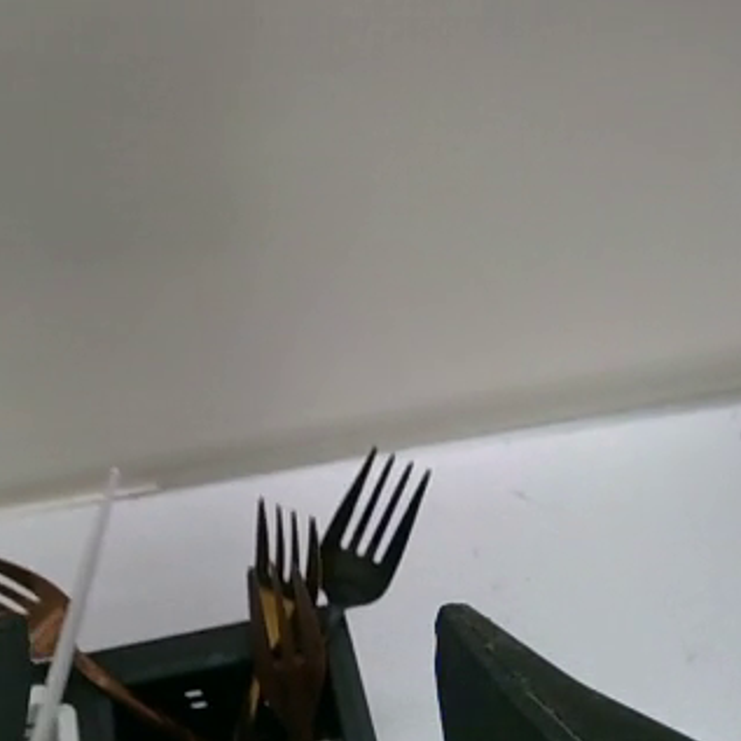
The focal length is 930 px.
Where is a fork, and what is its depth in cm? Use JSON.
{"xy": [356, 571], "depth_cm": 30.9}
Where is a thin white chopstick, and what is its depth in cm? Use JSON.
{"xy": [64, 653], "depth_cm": 30.2}
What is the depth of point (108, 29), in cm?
29.8
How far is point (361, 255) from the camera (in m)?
0.40
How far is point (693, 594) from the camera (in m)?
0.46
